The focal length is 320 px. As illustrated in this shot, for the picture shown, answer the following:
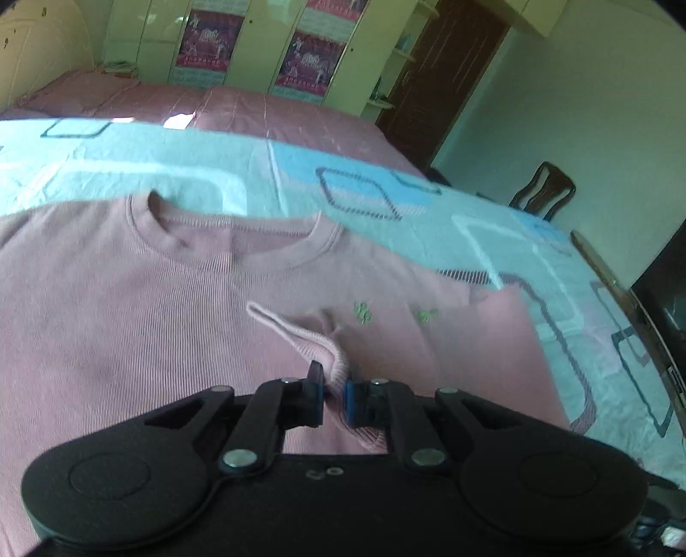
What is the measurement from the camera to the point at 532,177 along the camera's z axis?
2130 mm

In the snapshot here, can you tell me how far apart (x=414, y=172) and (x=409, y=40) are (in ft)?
6.377

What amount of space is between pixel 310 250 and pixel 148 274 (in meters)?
0.136

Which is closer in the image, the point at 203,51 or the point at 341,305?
the point at 341,305

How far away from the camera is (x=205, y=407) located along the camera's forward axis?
0.262 feet

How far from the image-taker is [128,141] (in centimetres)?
30.4

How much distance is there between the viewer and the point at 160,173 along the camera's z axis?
0.929ft

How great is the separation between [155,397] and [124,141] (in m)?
0.336

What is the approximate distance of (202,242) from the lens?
235mm

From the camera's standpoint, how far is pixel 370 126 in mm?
1686

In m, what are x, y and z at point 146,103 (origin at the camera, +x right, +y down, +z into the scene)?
(-0.857, -0.852, 1.078)

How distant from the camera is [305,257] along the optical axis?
26.8 centimetres

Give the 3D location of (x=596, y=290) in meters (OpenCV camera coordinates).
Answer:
(0.618, -0.003, 0.572)

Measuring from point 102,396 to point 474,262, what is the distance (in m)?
0.424

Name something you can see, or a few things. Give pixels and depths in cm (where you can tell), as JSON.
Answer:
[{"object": "pink cover", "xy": [257, 112], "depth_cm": 121.8}, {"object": "pink ribbed sweater", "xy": [128, 309], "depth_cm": 16.5}, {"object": "footboard rail", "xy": [621, 295]}]

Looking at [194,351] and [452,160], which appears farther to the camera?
[452,160]

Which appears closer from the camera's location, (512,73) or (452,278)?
(452,278)

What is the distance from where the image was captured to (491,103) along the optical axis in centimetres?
256.5
